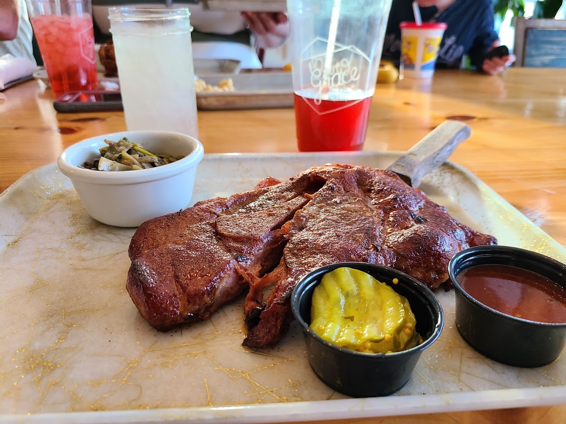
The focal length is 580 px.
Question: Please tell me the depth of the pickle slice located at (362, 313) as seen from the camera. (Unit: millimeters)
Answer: 293 mm

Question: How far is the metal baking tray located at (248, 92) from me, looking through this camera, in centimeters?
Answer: 66.4 cm

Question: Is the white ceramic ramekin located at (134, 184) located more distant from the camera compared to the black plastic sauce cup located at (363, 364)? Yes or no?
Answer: Yes

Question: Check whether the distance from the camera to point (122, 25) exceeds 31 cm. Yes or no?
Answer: Yes

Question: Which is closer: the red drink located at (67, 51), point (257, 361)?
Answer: Point (257, 361)

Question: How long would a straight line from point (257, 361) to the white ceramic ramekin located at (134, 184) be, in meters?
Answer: 0.151 m

